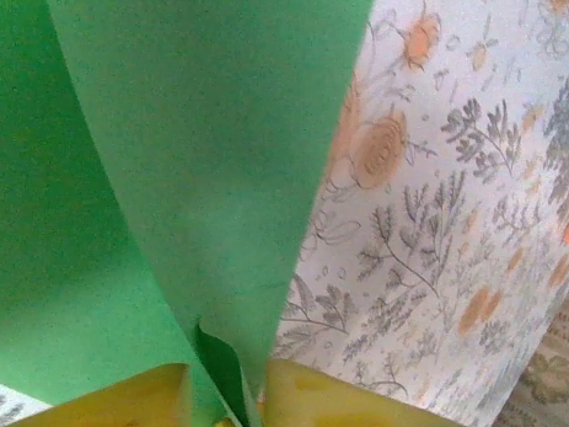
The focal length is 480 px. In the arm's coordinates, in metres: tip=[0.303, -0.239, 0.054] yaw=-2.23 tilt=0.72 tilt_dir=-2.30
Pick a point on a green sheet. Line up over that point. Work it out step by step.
Green sheet: at (202, 37)
Where the gripper would land: (127, 296)
Offset right in the picture ≈ 0.026 m
Offset up in the picture ≈ 0.058 m
Picture right, in the arm's axes = (cos(yaw), sin(yaw)) = (cos(-2.23), sin(-2.23)) = (-0.612, -0.790)
Picture up, in the arm's axes = (-sin(yaw), cos(yaw)) = (0.790, -0.612)
Move = offset right * picture right + offset up * picture up = 0.026 * (-0.612, -0.790) + 0.058 * (0.790, -0.612) = (0.030, -0.056) m
New position = tip + move = (0.303, -0.239) + (0.030, -0.056) = (0.333, -0.295) m
Distance to move = sqrt(0.030^2 + (-0.056)^2) = 0.064 m
Lined up to begin with (within 0.02 m)? 0.064 >= 0.02, so no
